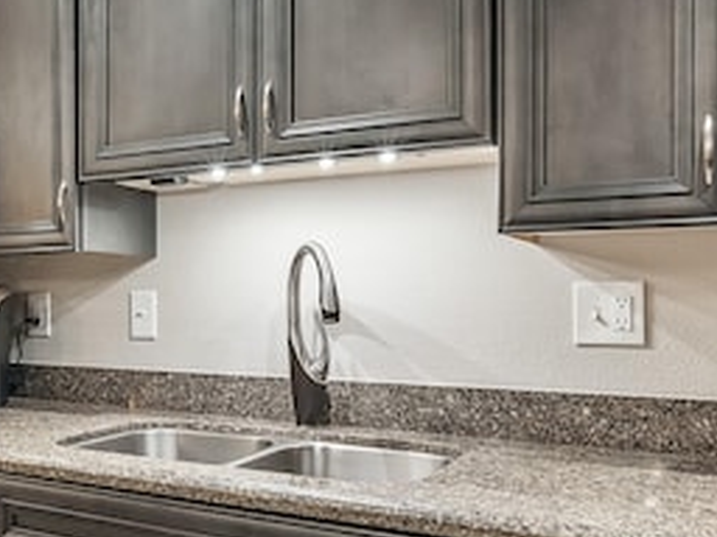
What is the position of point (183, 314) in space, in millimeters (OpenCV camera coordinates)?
(-461, 120, 2336)

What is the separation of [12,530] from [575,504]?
1050 millimetres

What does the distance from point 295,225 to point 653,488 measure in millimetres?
1015

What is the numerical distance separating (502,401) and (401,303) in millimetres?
303

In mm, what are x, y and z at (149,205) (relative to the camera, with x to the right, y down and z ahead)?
(-558, -168, 2363)

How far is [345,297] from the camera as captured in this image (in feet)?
7.08

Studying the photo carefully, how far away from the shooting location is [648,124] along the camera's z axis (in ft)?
5.25

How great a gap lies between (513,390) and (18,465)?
1.02m

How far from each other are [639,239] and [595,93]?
1.28ft

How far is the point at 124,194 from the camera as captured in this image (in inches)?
89.2

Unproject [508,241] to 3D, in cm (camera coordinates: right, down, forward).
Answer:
(30, -6, 202)

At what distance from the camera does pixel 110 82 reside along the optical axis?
2.06 metres

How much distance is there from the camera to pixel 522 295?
6.55 feet

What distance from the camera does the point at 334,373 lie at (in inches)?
84.9

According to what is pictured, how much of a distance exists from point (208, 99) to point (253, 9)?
209 millimetres

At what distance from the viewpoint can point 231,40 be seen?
192 centimetres

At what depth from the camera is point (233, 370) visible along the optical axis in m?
2.27

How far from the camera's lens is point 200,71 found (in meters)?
1.95
